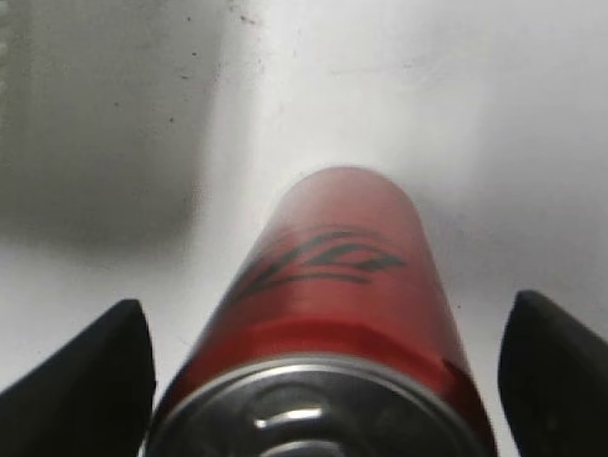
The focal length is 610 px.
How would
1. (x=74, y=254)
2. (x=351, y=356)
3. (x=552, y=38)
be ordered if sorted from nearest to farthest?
(x=351, y=356) → (x=552, y=38) → (x=74, y=254)

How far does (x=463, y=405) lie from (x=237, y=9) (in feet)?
0.542

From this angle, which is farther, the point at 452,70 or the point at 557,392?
the point at 452,70

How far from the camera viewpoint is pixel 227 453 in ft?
0.295

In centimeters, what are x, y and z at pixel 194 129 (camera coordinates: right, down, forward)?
(-4.0, -3.6, 22.5)

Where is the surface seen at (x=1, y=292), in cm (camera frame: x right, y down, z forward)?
(-11.9, 2.5, 25.1)

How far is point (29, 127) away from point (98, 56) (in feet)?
0.124

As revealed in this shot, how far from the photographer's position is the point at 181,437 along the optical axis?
9.0cm

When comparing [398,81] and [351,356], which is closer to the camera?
[351,356]

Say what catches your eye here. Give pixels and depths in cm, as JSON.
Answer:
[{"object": "can", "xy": [332, 266], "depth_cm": 11.4}]

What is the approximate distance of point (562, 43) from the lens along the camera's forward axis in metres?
0.205

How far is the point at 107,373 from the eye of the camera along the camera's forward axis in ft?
0.322

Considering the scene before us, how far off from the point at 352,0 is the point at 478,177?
7.7 centimetres

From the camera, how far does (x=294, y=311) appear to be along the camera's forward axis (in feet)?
0.317

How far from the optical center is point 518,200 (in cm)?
22.1

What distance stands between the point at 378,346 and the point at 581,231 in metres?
0.163

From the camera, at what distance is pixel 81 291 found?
9.76 inches

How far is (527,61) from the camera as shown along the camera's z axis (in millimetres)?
207
